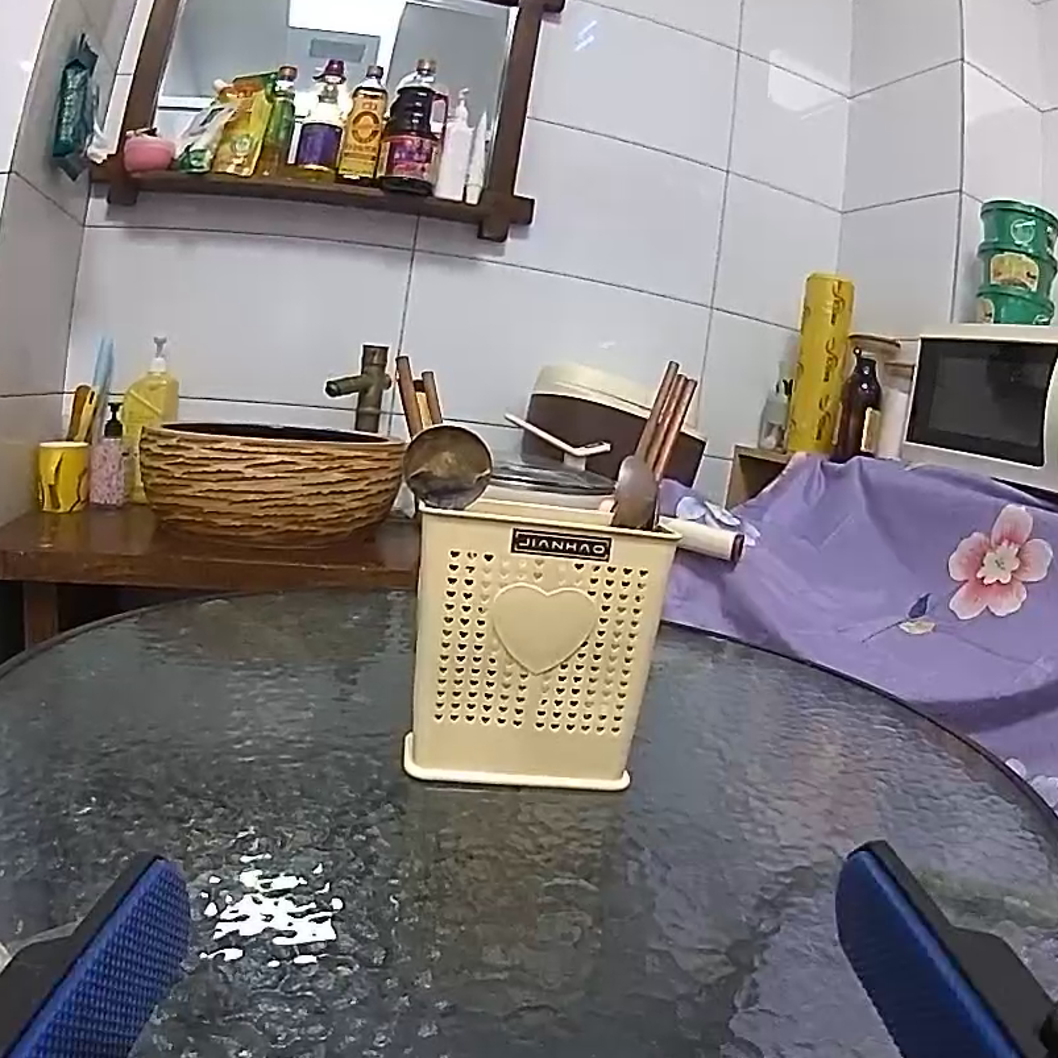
1. With respect to the image's vertical axis, is the woven basin near 268,480 displaced down or up from the cream perforated utensil holder near 535,644?
up
2. Using the woven basin near 268,480 as the baseline, is the cream perforated utensil holder near 535,644 farther from the camera or closer to it?
closer
3. Is the width of the cream perforated utensil holder near 535,644 small enough for fingers that open to 74 millimeters?
no
4. The woven basin near 268,480 stays where it is. Does the microwave near 1016,401 need to be moved left or right to reach it?
left
5. The microwave near 1016,401 is the target. Which way does the cream perforated utensil holder near 535,644 have to move in the image to reach it, right or left?
right
